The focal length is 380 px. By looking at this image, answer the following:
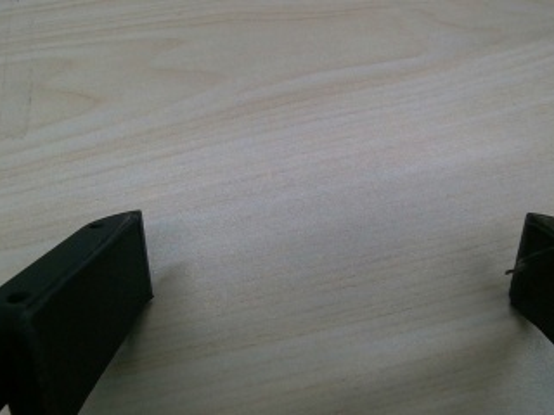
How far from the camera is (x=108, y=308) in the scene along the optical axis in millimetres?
74

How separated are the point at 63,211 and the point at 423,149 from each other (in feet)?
0.365

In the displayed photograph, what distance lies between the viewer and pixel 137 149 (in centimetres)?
12.2

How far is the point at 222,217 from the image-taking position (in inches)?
4.35

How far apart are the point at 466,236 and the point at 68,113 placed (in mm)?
133

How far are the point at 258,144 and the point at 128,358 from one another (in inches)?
2.78

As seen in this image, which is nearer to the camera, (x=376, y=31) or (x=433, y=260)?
(x=433, y=260)

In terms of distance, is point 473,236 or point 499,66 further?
point 499,66

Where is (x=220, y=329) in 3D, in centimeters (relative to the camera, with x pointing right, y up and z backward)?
(-1.4, -3.1, -9.7)

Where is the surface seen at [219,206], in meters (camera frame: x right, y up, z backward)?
(-0.017, 0.000, -0.112)

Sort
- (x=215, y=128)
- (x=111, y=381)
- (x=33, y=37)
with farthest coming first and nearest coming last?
(x=33, y=37) → (x=215, y=128) → (x=111, y=381)

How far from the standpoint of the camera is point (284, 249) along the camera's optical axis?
10.5cm

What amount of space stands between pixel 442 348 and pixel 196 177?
8.3 cm

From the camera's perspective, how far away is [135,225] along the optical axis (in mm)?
82

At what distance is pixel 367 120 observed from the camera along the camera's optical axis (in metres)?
0.123

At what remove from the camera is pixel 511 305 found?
9.5cm

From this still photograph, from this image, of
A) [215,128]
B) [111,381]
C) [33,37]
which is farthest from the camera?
[33,37]

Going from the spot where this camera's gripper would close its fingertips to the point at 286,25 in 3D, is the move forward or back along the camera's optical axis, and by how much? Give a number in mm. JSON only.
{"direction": "forward", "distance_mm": 31}

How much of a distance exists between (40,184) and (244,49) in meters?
0.082

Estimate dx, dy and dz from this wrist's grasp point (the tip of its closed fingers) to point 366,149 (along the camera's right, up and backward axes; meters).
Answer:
(0.013, 0.026, -0.005)

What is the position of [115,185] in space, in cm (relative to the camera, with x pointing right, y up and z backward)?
(-4.9, 0.7, -11.7)

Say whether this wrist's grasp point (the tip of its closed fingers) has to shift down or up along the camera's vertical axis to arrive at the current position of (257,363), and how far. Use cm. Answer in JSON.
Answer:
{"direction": "down", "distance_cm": 3.1}

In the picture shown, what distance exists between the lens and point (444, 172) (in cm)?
11.3

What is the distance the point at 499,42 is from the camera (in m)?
0.135

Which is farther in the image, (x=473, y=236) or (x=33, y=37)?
(x=33, y=37)

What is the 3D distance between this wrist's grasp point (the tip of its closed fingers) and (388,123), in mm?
42
